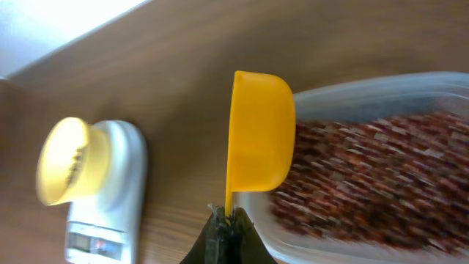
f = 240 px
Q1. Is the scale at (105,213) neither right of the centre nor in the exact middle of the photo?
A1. yes

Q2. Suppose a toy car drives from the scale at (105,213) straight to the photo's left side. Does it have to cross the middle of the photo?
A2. no

